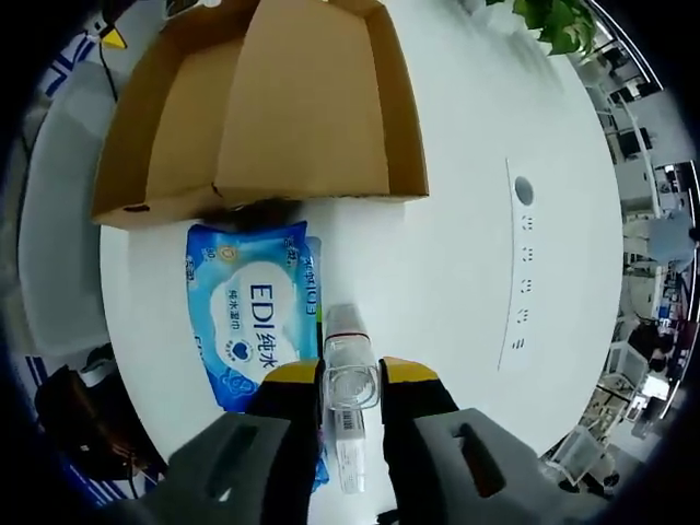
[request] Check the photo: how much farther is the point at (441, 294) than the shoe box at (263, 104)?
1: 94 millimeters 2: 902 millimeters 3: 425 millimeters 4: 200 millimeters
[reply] 1: 94 millimeters
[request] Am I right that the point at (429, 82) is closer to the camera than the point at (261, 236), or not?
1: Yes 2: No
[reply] 2: No
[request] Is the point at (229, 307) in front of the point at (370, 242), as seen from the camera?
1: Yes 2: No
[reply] 1: Yes
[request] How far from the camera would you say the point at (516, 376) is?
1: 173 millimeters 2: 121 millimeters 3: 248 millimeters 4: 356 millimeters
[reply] 3: 248 millimeters
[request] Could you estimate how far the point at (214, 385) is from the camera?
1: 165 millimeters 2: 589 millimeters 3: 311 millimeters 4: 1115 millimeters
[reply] 1: 165 millimeters
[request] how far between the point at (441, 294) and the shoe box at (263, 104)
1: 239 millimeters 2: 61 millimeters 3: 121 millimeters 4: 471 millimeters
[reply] 1: 239 millimeters
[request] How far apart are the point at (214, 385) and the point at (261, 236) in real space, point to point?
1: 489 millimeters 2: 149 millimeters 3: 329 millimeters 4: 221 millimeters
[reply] 2: 149 millimeters
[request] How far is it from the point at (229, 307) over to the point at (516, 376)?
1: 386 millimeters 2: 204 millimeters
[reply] 1: 386 millimeters
